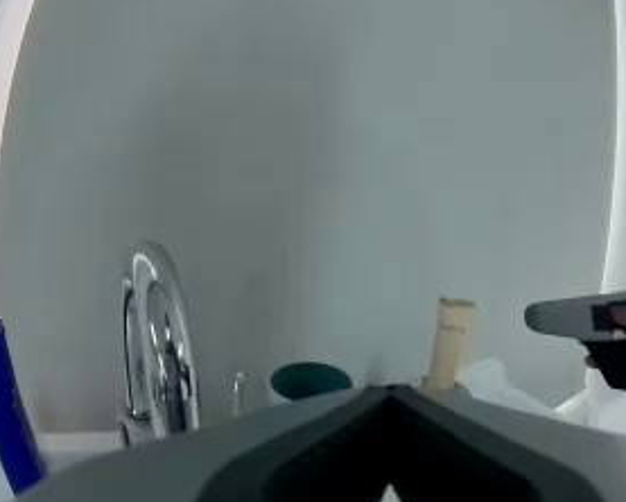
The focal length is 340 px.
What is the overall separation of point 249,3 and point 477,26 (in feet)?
1.465

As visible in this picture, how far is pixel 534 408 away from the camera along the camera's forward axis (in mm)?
426

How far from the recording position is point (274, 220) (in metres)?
0.485

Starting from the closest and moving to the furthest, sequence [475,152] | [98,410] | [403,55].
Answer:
1. [98,410]
2. [403,55]
3. [475,152]

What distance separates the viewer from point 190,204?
1.457ft

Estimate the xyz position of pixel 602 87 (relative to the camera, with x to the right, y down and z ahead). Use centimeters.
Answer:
(85.1, -49.5, 72.2)

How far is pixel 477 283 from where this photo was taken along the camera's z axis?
64.1 centimetres

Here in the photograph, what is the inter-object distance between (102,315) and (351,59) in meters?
0.503

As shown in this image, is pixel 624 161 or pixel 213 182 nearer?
pixel 213 182

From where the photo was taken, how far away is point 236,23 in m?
0.415

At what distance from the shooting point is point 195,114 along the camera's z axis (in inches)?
16.71

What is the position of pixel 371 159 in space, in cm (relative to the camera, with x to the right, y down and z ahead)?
(9.0, -14.5, 51.7)

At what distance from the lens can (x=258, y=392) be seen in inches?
20.36

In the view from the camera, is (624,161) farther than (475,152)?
Yes

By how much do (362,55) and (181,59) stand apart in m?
0.266

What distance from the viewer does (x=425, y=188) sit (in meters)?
0.560

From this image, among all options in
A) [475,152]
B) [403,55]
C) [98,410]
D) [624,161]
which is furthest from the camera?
[624,161]

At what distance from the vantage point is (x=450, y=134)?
0.560 metres

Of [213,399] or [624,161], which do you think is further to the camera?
[624,161]

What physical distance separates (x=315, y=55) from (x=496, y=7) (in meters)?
0.450

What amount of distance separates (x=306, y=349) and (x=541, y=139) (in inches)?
26.96

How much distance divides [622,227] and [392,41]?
95.5 centimetres

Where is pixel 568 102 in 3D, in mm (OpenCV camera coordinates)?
(644, -383, 670)
